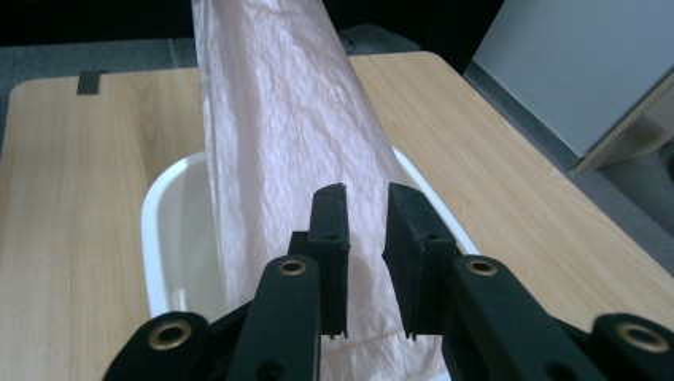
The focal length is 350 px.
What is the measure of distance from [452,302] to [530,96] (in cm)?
174.0

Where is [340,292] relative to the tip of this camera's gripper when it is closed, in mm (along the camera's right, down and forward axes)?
(-8, 14, -36)

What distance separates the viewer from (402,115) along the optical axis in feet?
1.549

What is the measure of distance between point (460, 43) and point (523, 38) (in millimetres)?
275

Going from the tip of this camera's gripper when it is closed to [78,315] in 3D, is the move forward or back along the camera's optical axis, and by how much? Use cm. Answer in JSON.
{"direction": "forward", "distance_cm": 13.4}

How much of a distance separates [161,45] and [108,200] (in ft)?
4.775

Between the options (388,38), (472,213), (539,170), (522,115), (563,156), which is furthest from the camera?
(388,38)

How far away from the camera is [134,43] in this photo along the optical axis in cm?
146.8

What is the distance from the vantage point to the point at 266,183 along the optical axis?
14.0 centimetres

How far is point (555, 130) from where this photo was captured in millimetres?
1472

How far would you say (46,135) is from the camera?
344 mm

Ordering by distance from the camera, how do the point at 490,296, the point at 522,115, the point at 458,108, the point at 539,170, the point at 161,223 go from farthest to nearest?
the point at 522,115 > the point at 458,108 > the point at 539,170 > the point at 161,223 > the point at 490,296

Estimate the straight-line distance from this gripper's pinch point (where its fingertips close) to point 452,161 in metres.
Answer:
0.348

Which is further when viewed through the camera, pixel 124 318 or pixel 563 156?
pixel 563 156

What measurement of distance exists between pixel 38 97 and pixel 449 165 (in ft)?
1.544

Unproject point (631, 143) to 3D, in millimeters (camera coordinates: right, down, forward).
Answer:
(1233, -199, 1423)

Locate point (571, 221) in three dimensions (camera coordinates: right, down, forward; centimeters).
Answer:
(27.4, 3.5, 39.7)

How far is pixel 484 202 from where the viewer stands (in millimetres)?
391

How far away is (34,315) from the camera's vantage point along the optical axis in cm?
24.2

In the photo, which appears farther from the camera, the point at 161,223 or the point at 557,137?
the point at 557,137

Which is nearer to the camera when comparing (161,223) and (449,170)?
(161,223)

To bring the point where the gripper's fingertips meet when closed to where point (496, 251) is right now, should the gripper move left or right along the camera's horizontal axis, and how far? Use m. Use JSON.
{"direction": "right", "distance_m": 0.155}

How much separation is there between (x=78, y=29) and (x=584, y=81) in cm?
192.6

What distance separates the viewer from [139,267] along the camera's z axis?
0.905ft

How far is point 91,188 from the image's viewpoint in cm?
31.5

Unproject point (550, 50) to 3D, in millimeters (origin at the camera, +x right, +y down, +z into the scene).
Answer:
(878, -577, 1394)

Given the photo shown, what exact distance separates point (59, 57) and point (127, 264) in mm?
1506
